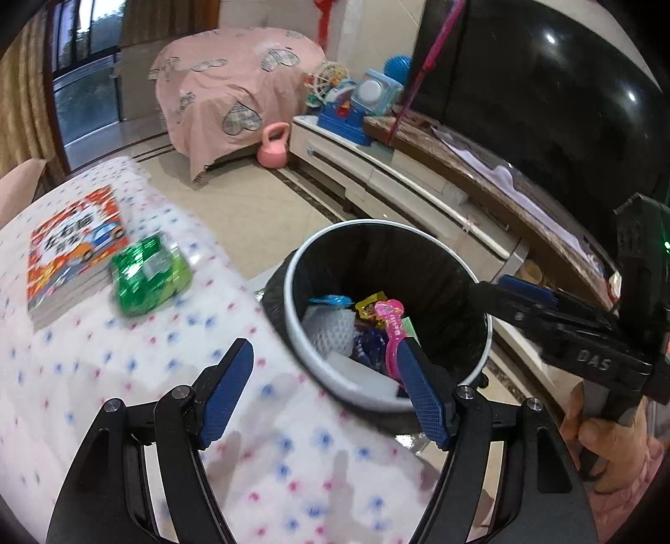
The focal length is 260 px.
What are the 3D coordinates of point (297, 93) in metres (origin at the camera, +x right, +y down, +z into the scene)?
(-0.127, -0.950, 1.111)

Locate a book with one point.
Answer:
(71, 255)

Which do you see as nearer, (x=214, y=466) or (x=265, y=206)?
(x=214, y=466)

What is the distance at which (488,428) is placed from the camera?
53mm

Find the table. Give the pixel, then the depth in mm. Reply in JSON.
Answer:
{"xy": [126, 377], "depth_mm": 158}

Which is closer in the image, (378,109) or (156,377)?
(156,377)

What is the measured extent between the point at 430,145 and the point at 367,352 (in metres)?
0.787

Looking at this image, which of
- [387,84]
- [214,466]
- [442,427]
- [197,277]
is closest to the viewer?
[442,427]

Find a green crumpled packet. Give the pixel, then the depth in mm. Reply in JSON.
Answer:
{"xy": [149, 274], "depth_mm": 199}

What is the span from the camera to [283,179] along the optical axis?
1290mm

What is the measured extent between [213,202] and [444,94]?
111.3 centimetres

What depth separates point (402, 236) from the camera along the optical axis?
28.8 centimetres

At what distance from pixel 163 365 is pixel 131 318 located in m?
0.061

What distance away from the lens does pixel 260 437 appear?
0.505ft

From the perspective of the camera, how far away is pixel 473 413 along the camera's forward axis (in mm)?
60

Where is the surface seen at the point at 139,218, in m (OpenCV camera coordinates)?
(-0.239, -0.074, 0.272)

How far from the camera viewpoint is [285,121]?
1214mm

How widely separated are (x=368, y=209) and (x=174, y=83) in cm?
142.4

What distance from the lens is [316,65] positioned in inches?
40.52

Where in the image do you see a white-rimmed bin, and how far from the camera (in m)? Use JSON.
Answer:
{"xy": [293, 335], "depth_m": 0.191}

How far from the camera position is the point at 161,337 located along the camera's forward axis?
7.42 inches
